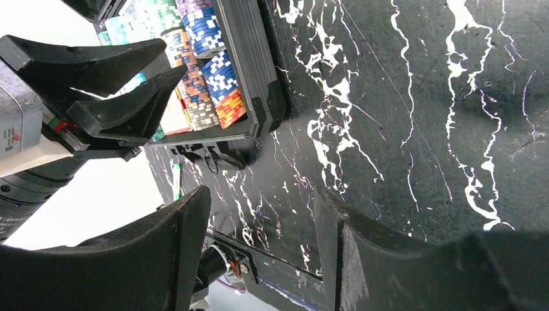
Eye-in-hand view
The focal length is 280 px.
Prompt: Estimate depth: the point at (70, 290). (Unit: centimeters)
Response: 5.2

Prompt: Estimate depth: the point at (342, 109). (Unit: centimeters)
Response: 25.5

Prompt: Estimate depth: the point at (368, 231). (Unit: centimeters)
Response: 8.3

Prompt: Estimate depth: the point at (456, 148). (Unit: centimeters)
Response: 20.0

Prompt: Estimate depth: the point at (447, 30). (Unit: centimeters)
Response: 17.8

